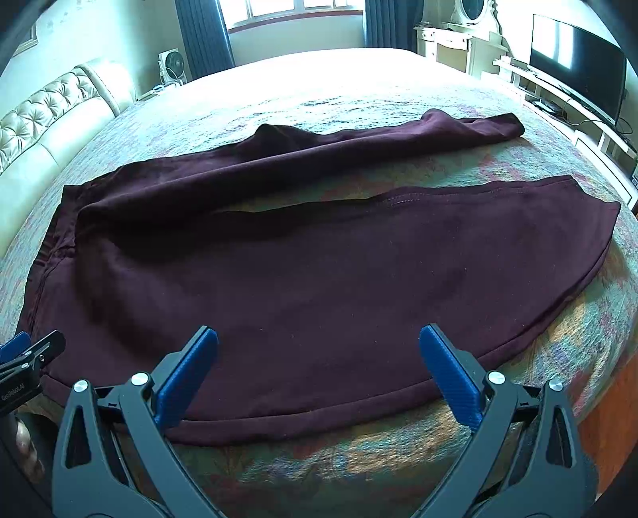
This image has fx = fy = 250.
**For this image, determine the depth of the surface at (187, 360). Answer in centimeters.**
7.6 centimeters

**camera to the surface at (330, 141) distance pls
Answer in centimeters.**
23.7 centimeters

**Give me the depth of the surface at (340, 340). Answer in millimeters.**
116 millimeters

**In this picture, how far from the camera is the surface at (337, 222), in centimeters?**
16.6 centimeters

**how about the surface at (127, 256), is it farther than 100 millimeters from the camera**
Yes

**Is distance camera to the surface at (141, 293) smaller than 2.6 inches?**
No

